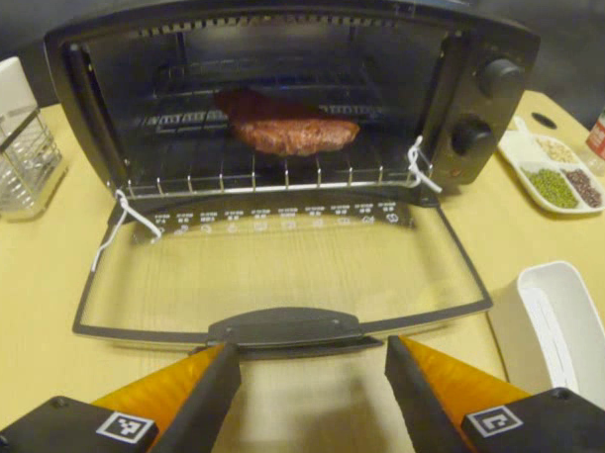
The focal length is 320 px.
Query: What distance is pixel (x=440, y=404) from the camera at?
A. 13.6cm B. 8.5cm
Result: B
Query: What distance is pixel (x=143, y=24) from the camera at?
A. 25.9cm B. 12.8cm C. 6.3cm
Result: B
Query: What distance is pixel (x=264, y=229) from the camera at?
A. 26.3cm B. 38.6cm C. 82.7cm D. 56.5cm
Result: A
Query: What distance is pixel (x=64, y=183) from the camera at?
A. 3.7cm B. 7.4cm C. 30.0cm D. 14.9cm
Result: C
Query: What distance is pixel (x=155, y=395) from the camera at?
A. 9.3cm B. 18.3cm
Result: A
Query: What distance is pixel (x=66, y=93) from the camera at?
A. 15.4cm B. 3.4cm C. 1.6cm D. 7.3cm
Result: A
